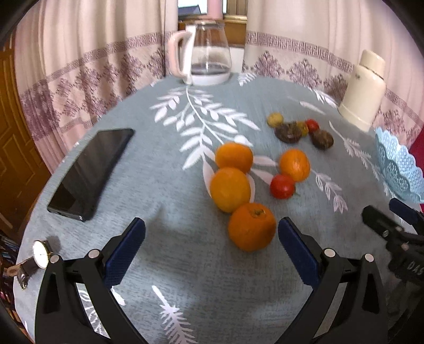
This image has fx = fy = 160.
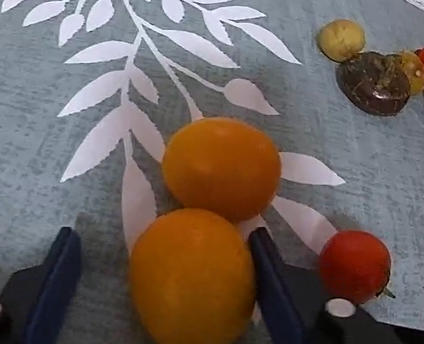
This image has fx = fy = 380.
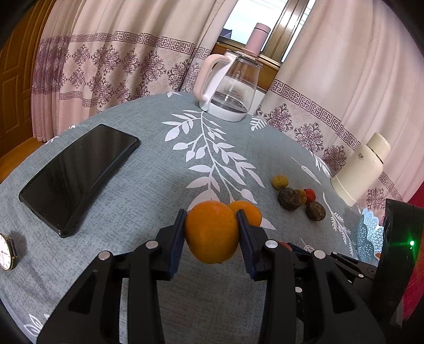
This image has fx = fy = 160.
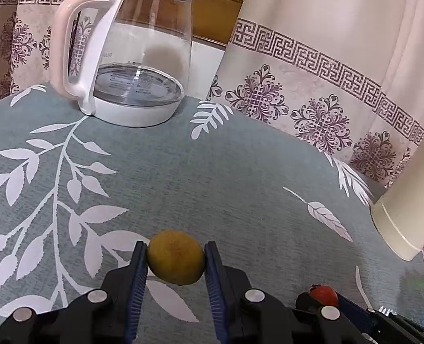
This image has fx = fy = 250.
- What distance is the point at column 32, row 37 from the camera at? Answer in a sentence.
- In camera coordinates, the point at column 32, row 37 has a depth of 37.7 centimeters.
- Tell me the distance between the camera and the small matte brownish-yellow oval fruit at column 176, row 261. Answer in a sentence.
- The small matte brownish-yellow oval fruit at column 176, row 261 appears at a camera distance of 10.7 centimeters.
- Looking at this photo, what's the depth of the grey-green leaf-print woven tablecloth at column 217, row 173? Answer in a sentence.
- The estimated depth of the grey-green leaf-print woven tablecloth at column 217, row 173 from the camera is 28.0 centimeters.
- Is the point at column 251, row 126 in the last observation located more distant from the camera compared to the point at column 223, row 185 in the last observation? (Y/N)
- Y
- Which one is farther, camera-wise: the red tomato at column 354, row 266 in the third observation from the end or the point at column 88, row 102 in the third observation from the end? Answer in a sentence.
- Between the red tomato at column 354, row 266 in the third observation from the end and the point at column 88, row 102 in the third observation from the end, the one lying at greater depth is the point at column 88, row 102 in the third observation from the end.
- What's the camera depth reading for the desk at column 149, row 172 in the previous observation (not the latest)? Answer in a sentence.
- The desk at column 149, row 172 in the previous observation (not the latest) has a depth from the camera of 18.4 centimeters.
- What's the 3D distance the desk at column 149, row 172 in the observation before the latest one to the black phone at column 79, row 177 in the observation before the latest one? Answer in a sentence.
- The distance of the desk at column 149, row 172 in the observation before the latest one from the black phone at column 79, row 177 in the observation before the latest one is about 8.3 centimeters.
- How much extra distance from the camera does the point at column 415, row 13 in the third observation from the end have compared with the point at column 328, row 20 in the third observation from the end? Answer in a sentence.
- The additional distance from the camera to the point at column 415, row 13 in the third observation from the end, beyond the point at column 328, row 20 in the third observation from the end, is 4.9 centimeters.
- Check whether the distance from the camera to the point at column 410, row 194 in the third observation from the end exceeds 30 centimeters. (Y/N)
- N
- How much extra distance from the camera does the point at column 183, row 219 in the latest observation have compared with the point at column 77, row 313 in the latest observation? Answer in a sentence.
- Seen from the camera, the point at column 183, row 219 in the latest observation lies further off than the point at column 77, row 313 in the latest observation by about 14.8 centimeters.
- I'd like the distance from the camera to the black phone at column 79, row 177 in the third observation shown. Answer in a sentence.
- The estimated depth of the black phone at column 79, row 177 in the third observation shown from the camera is 12.4 centimeters.
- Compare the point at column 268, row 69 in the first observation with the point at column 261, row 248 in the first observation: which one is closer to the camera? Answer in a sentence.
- Weighing the point at column 268, row 69 in the first observation against the point at column 261, row 248 in the first observation for camera distance, the nearer is the point at column 261, row 248 in the first observation.
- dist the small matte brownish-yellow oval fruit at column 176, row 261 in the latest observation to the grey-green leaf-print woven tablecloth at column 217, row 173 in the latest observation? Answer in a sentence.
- Taking depth into account, the small matte brownish-yellow oval fruit at column 176, row 261 in the latest observation and the grey-green leaf-print woven tablecloth at column 217, row 173 in the latest observation are 17.9 centimeters apart.
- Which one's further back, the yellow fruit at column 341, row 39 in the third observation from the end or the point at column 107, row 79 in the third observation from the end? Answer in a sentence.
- Of the yellow fruit at column 341, row 39 in the third observation from the end and the point at column 107, row 79 in the third observation from the end, the one farther from the camera is the yellow fruit at column 341, row 39 in the third observation from the end.
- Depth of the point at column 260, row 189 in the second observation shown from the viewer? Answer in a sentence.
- From the lens, the point at column 260, row 189 in the second observation shown is about 12.5 centimeters away.
